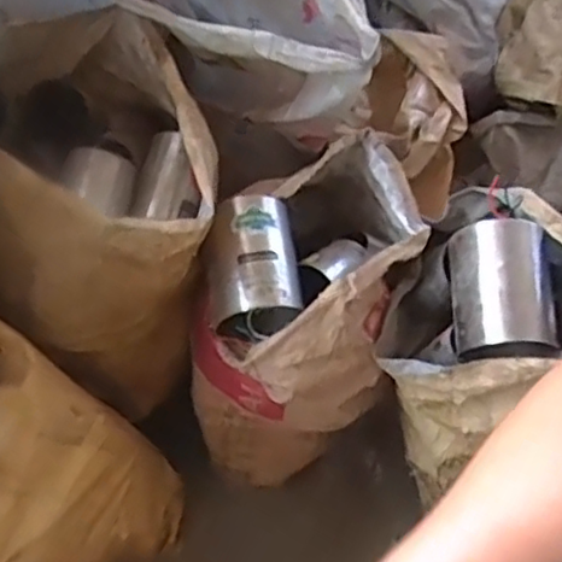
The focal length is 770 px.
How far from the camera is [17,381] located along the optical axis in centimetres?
98.7

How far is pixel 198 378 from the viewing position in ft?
3.935

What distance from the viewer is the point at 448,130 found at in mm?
1447

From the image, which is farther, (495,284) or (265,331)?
(265,331)

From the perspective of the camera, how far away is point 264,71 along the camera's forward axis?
1.192 meters

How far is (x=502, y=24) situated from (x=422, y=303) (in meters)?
0.990

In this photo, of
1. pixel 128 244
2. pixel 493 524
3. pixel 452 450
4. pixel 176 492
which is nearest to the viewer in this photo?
pixel 493 524

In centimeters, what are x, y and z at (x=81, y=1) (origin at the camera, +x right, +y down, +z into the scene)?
(-32.8, -45.5, 128.5)

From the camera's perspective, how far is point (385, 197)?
3.726ft

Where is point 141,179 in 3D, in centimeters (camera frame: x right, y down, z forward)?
(-18.6, -13.4, 103.0)

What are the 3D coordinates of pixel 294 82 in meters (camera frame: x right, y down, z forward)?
(0.019, -0.281, 1.124)

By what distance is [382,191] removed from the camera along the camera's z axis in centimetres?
113.8

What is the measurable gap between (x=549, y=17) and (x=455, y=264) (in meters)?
0.915

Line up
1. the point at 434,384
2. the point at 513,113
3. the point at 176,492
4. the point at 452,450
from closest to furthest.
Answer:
the point at 434,384 < the point at 452,450 < the point at 176,492 < the point at 513,113

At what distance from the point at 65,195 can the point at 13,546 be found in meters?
0.473

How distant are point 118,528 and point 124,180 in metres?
0.539

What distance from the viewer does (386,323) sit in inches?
42.26

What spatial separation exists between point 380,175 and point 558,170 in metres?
0.670

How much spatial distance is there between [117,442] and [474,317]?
53.4 cm

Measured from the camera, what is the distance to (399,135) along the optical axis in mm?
1443

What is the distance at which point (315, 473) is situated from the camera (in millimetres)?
1432

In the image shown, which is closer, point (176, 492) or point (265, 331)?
point (265, 331)
